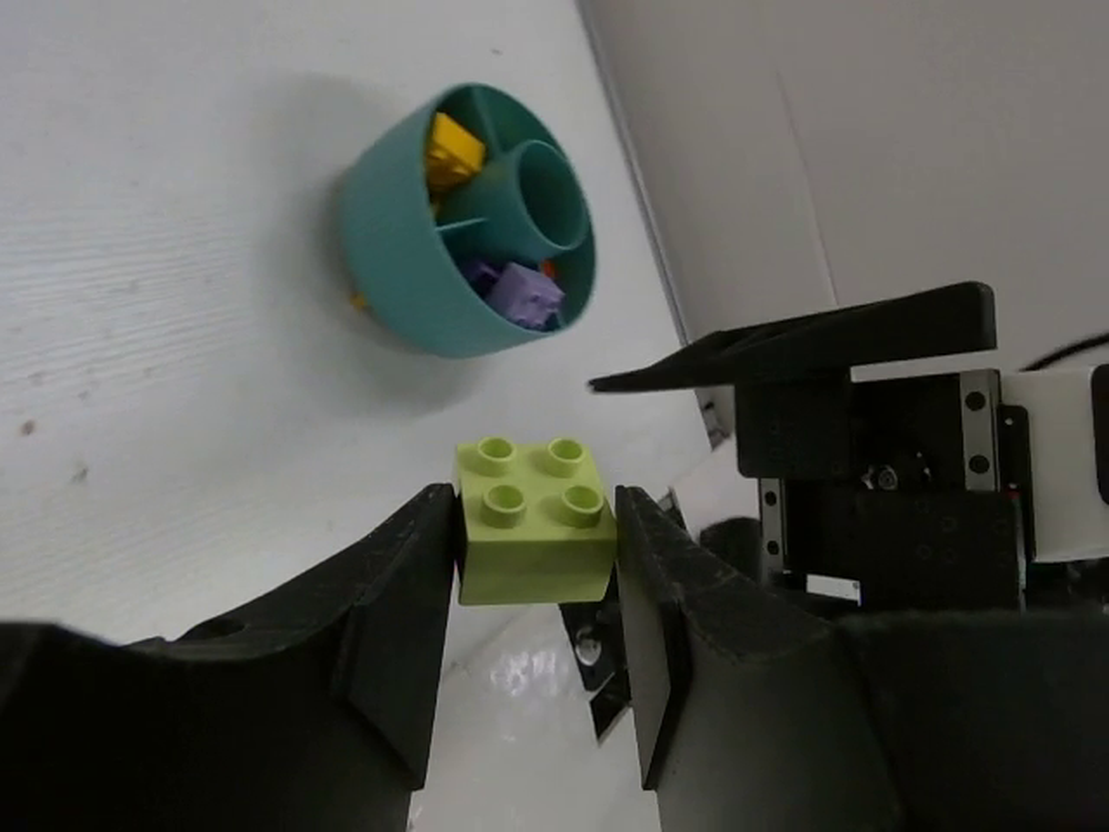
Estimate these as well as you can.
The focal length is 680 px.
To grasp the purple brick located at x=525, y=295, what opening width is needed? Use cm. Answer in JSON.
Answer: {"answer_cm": 3.8}
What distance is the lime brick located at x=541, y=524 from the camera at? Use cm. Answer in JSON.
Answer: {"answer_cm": 13.6}
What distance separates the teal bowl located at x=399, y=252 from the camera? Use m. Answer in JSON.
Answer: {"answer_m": 0.353}
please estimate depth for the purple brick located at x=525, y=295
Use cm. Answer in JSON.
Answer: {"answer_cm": 37.0}
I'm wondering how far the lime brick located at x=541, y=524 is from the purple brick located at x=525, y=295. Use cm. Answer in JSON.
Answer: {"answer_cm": 25.2}
